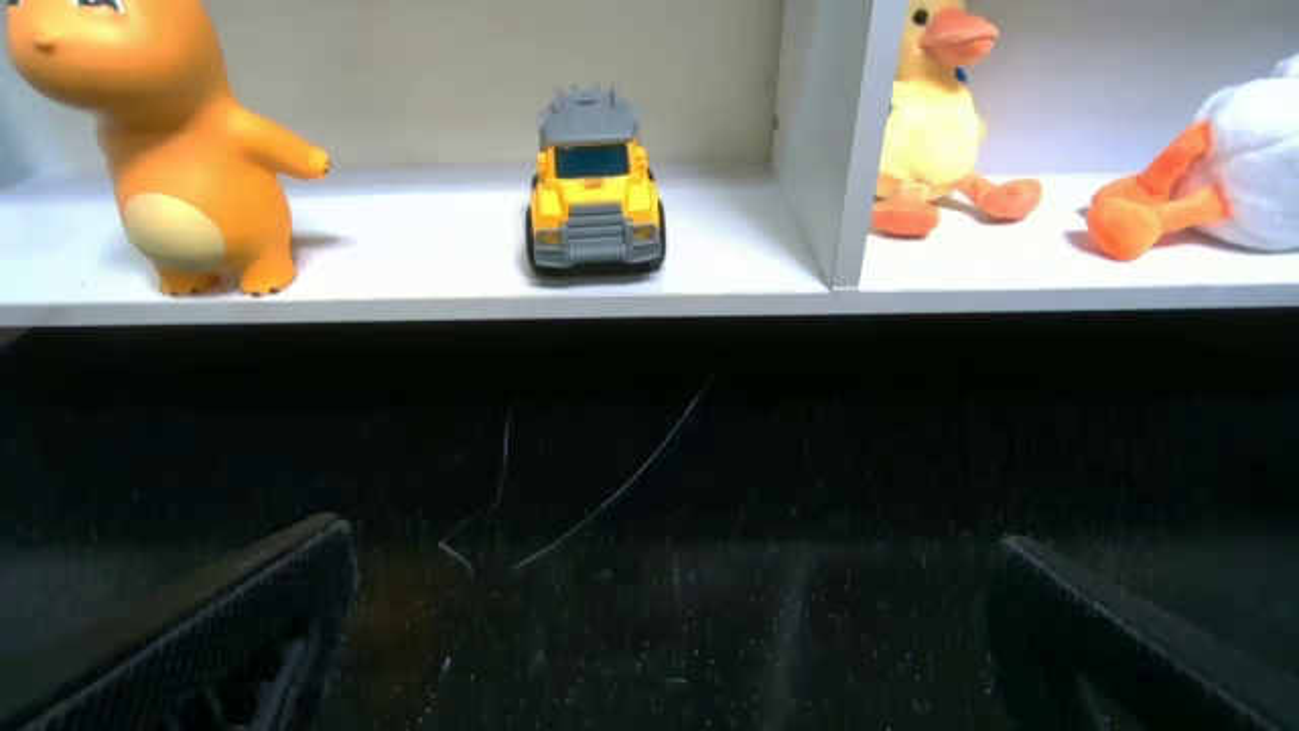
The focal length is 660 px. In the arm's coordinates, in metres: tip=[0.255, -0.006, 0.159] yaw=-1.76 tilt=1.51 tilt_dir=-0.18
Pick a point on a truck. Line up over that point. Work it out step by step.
Truck: at (593, 185)
Going straight down, the gripper lands: below the picture
Gap right in the picture ≈ -0.034 m
Gap up in the picture ≈ 0.219 m
Picture right, in the arm's axes = (cos(yaw), sin(yaw)) = (cos(-1.76), sin(-1.76)) = (-0.188, -0.982)
Picture up, in the arm's axes = (-sin(yaw), cos(yaw)) = (0.982, -0.188)
Move = gap right × picture right + gap up × picture up = -0.034 × (-0.188, -0.982) + 0.219 × (0.982, -0.188) = (0.221, -0.008) m
Goal = tip + move = (0.255, -0.006) + (0.221, -0.008) = (0.476, -0.014) m
Distance to move = √(0.221² + (-0.008)²) = 0.221 m
Lined up before the move (within 0.02 m)? 0.221 ≥ 0.02, so no
